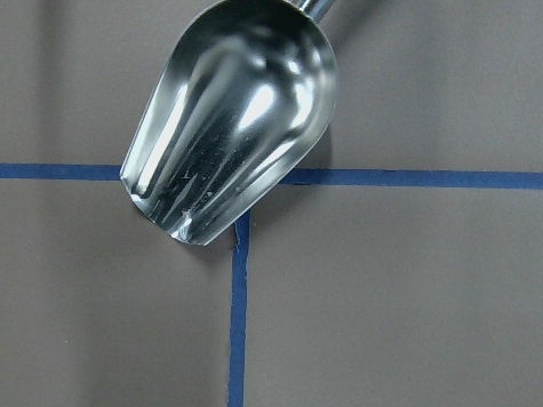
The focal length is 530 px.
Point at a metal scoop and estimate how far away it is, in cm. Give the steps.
Position in the image: (231, 114)
Opposite edges: (168, 60), (324, 132)
Size in pixels = √((324 − 168)² + (132 − 60)²) = 172 px
True size ≈ 9.7 cm
Distance = focal length × true size ÷ size in pixels = 530 × 9.7 ÷ 172 = 29.9 cm
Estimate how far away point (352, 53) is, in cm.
32.4
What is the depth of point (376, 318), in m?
0.32
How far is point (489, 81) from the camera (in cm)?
31.5
